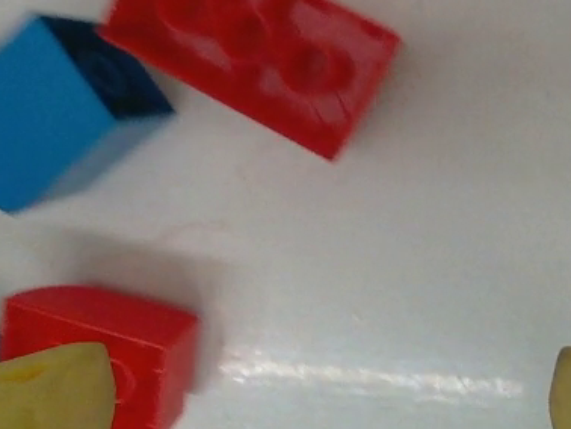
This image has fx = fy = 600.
What is the forward (approach-axis) distance from the jaw tips to the blue neighbour at (41,111)? A rough figure will do.
about 6cm

Looking through the gripper camera, what's the vertical distance between the gripper's aim line and the blue neighbour at (41,111)? A rough figure will do.
up by 2cm

Does aligning the hand with the blue neighbour at (41,111) involve moving right?
no

